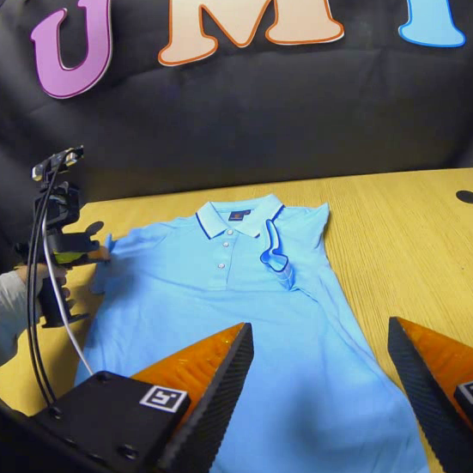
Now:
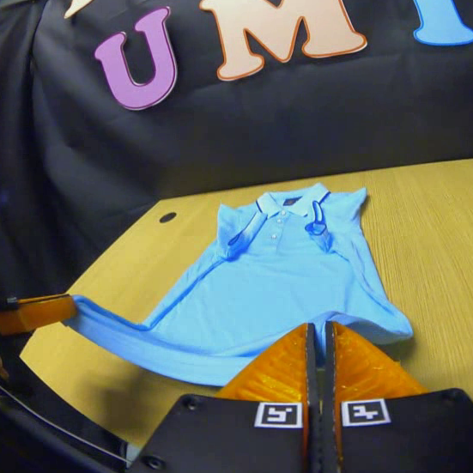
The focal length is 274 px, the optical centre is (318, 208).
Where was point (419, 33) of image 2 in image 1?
[404, 30]
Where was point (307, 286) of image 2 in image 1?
[273, 336]
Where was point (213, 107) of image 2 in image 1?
[150, 98]
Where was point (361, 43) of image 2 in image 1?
[337, 32]
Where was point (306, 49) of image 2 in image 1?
[270, 34]
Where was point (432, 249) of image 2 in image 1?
[411, 284]
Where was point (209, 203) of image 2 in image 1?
[140, 211]
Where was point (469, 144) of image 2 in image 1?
[437, 154]
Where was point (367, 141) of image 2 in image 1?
[327, 145]
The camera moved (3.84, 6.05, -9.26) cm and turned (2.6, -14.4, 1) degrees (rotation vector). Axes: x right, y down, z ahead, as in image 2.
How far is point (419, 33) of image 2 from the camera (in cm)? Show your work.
In image 1: (404, 30)
Lens distortion: too large to triangulate
Estimated depth ≈ 48.6 cm
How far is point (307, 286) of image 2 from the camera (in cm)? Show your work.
In image 1: (273, 336)
Lens distortion: too large to triangulate
Estimated depth ≈ 38.4 cm
